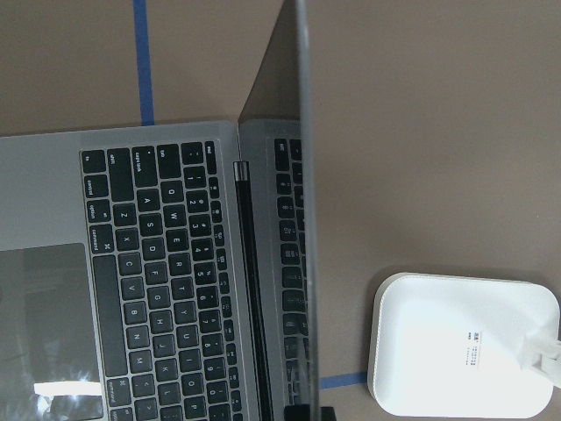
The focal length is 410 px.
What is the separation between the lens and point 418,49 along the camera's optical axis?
1.169ft

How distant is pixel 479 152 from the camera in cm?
36.4

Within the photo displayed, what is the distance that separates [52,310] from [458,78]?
389mm

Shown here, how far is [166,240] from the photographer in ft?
1.061

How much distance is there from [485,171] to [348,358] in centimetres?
20.5

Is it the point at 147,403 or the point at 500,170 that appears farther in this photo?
the point at 500,170

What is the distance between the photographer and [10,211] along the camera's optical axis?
308 millimetres

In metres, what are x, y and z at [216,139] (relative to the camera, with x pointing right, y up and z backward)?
(-0.051, 0.058, -0.328)

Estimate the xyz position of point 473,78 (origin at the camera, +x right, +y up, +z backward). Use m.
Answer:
(0.173, 0.119, -0.363)

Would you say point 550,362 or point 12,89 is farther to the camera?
point 550,362

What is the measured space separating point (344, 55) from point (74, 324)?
0.309 metres

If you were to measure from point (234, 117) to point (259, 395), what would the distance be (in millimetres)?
228

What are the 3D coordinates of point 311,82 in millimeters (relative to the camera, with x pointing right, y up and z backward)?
(26, 109, -341)

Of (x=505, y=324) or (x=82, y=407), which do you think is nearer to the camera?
(x=82, y=407)

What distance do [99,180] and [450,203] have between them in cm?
29.4

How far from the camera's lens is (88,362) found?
316 millimetres

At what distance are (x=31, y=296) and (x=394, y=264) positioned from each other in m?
0.292

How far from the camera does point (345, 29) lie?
0.347 meters

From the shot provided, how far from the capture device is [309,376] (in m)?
0.159

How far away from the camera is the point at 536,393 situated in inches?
14.24

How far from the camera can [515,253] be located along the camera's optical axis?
0.368m
